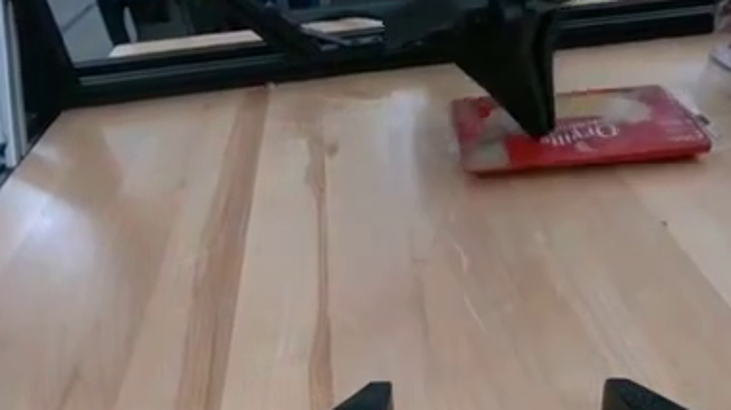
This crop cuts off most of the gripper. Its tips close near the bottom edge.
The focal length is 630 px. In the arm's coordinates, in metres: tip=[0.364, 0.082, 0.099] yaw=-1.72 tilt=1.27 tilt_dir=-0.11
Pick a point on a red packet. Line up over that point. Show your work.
Red packet: pixel (628, 124)
Spot straight below the gripper: below the image
Gap right in the image ≈ 0.105 m
Gap up in the image ≈ 0.328 m
Image right, in the arm's axes = (cos(yaw), sin(yaw)) = (cos(-1.72), sin(-1.72)) = (-0.149, -0.989)
Image up, in the arm's axes = (-sin(yaw), cos(yaw)) = (0.989, -0.149)
Move = gap right · image right + gap up · image up = 0.105 · (-0.149, -0.989) + 0.328 · (0.989, -0.149) = (0.309, -0.153) m
Target = tip + move = (0.364, 0.082) + (0.309, -0.153) = (0.673, -0.071) m
Distance to move = √(0.309² + (-0.153)²) = 0.345 m
Lined up already (within 0.02 m)? 0.345 ≥ 0.02, so no
